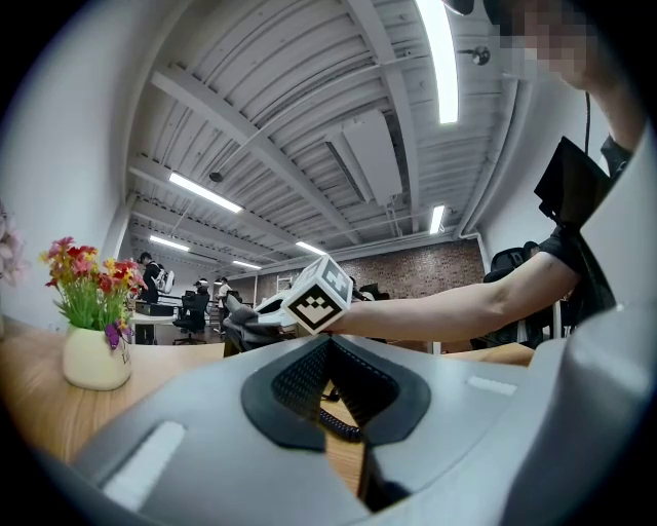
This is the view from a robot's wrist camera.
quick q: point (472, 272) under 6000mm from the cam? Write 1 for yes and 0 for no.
1

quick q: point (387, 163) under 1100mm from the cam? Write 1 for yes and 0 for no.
0

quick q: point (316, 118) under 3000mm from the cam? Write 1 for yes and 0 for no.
1

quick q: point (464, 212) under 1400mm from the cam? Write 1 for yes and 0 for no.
0

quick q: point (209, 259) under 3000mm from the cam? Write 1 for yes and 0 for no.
0

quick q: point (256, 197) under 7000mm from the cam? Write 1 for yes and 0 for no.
1

